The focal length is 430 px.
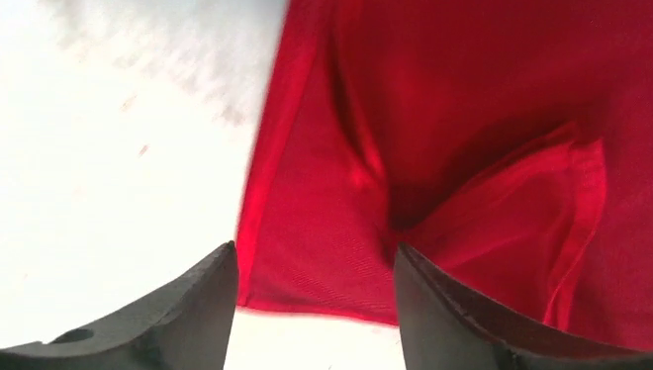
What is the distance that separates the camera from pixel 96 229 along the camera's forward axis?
0.603 ft

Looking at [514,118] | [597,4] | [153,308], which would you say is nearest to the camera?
[153,308]

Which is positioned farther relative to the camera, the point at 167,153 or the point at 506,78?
the point at 167,153

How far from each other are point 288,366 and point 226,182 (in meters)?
0.174

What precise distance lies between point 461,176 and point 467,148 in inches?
0.53

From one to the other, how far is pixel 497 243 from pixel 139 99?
0.515ft

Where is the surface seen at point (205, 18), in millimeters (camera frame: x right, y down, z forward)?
(-34, -47, 122)

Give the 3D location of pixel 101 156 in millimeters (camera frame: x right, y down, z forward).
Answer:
(-83, -10, 156)

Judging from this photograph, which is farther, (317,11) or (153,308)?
(317,11)

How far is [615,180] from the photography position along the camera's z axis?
0.542 feet

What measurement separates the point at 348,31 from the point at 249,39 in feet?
0.095

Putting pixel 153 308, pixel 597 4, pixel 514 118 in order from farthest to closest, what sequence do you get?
pixel 514 118 → pixel 597 4 → pixel 153 308

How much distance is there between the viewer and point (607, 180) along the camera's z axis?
0.165 metres

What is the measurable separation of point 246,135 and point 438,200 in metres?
0.079

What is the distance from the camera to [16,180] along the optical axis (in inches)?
6.44

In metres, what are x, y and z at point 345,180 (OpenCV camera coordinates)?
(0.007, -0.002, 0.162)

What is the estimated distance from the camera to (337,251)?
0.630 feet

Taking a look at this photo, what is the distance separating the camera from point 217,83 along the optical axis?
13.6 cm

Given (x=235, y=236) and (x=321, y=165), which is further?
(x=235, y=236)

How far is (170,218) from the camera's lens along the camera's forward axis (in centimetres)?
18.0

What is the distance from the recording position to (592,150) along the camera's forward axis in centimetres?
15.4

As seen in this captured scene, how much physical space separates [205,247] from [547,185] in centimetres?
14.7

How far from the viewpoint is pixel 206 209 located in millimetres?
176
